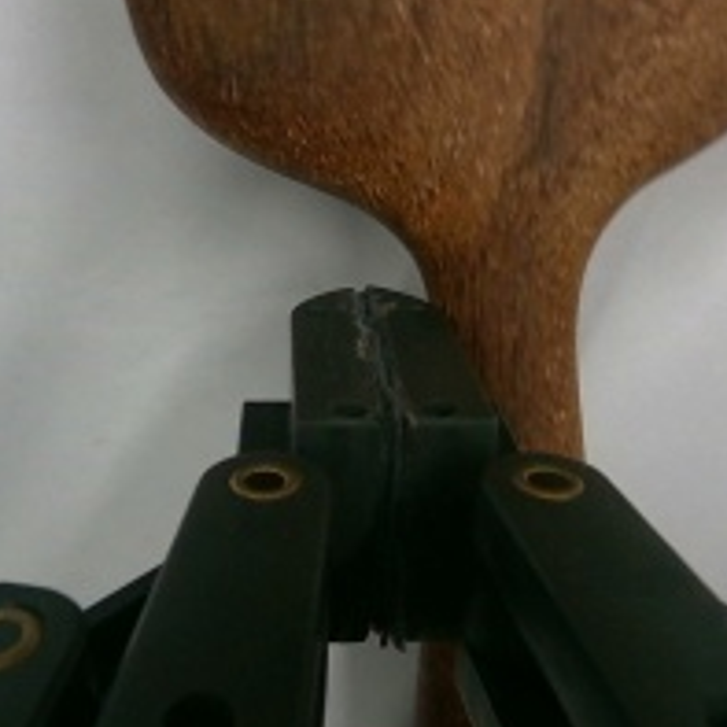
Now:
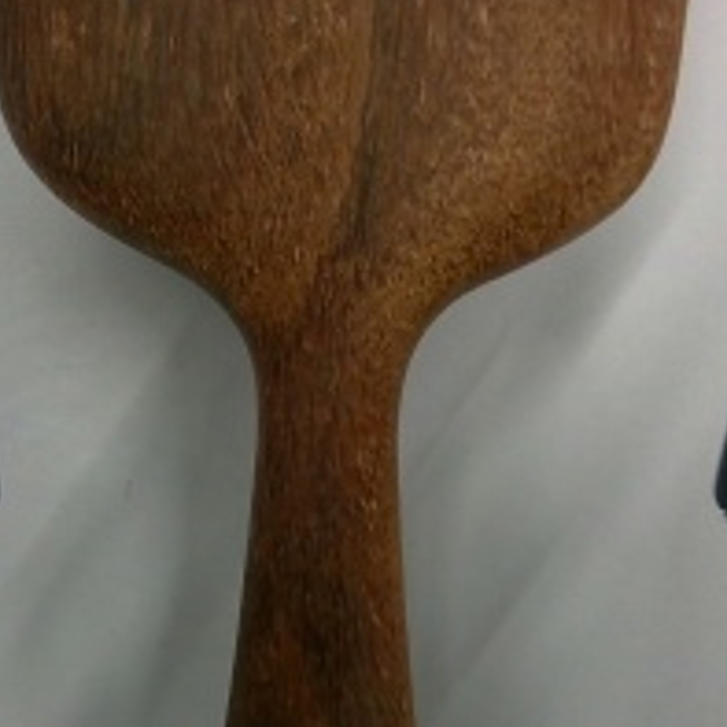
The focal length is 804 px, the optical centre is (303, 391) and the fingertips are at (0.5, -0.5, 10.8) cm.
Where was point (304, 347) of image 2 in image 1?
[490, 264]
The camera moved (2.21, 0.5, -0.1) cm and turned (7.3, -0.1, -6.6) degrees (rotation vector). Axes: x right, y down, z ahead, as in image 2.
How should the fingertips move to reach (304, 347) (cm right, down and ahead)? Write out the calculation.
In image 1: (490, 264)
Lens distortion: small
With the camera's turn undone = (490, 264) rotated by (-7.3, 0.1, 6.6) degrees = (497, 389)
Parallax in x = 497 - 304 = 193 px
Pixels from centre = 497 - 303 = 194 px
Depth = (focal length * move right - pixels from centre * move ahead) / parallax = (804 * 2.21 - 194 * (-0.1)) / 193 = (1776.84 - (-19.4)) / 193 = 1796.24 / 193 = 9.3 cm
Right of the camera = (x - centre x) * depth / focal length = (304 - 303) * 9.3 / 804 = 0.0 cm
Down from the camera = (y - centre y) * depth / focal length = (347 - 391) * 9.3 / 804 = -0.5 cm
From the fingertips = (right, down, depth) - fingertips = (0.0, -0.5, 9.3) - (0.5, -0.5, 10.8) = (-0.5, 0.0, -1.5) cm
Would closing now pinch that exact spot? yes
